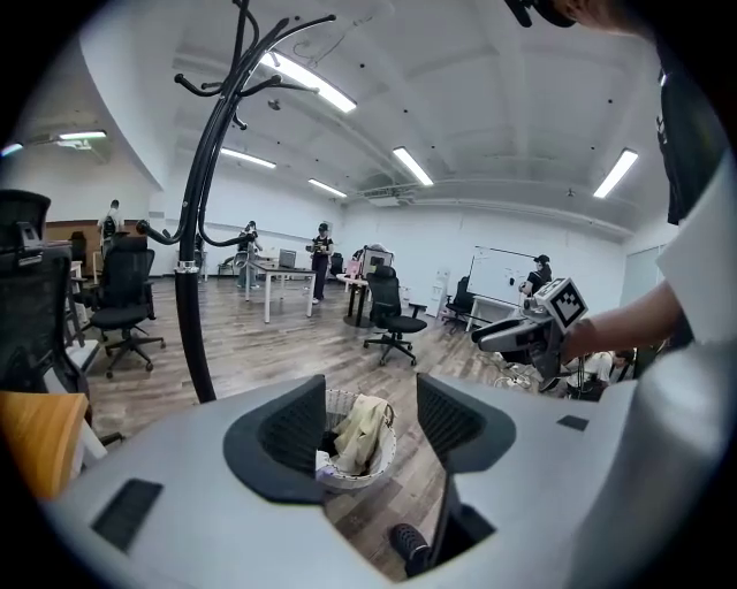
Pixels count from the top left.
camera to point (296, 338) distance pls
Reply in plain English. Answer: The range from the camera to point (296, 338) is 76.9 inches.
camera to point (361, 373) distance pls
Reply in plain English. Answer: The range from the camera to point (361, 373) is 61.7 inches.
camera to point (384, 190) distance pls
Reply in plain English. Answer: The range from the camera to point (384, 190) is 169.8 inches.
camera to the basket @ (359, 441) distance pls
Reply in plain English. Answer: The range from the camera to the basket @ (359, 441) is 25.5 inches.
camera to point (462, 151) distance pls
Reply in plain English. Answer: The range from the camera to point (462, 151) is 101.7 inches.
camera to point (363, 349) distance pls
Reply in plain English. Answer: The range from the camera to point (363, 349) is 80.5 inches.
